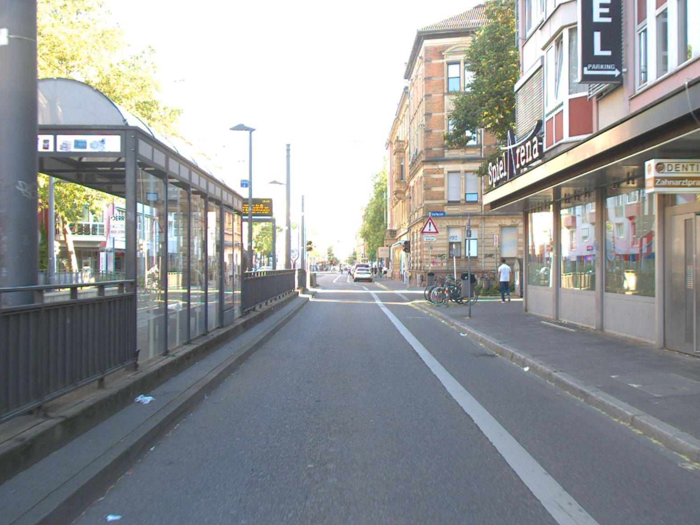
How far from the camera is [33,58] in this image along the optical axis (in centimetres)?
573

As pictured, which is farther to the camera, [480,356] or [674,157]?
[480,356]

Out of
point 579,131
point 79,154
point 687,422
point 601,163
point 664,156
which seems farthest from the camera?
point 579,131

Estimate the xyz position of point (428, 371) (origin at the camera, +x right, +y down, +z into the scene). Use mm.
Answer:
(1209, 1599, 11299)

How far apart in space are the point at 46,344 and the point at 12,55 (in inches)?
82.7

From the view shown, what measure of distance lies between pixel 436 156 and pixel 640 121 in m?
41.0

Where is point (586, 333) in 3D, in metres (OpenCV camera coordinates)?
(5.04, 1.43, 15.47)

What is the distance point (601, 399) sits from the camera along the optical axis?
27.7ft

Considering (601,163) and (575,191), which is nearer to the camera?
(601,163)

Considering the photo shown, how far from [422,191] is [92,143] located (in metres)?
46.5

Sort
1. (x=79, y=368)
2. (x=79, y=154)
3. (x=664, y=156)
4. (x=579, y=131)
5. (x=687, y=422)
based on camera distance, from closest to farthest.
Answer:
(x=79, y=368), (x=687, y=422), (x=79, y=154), (x=664, y=156), (x=579, y=131)

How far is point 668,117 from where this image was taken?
9.64 meters

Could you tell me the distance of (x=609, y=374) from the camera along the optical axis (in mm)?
10033

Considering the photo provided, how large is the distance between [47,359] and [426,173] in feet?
154

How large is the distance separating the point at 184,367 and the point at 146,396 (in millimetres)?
1830

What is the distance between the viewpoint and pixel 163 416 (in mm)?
6966

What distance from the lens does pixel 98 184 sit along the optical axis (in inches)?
448

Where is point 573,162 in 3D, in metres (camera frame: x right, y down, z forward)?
(4.28, -1.83, 13.95)

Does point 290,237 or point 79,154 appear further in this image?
point 290,237

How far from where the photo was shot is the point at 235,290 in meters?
16.9

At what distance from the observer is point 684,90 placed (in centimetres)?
913

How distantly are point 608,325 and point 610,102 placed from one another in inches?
175

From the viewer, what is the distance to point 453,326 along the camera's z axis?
65.5ft
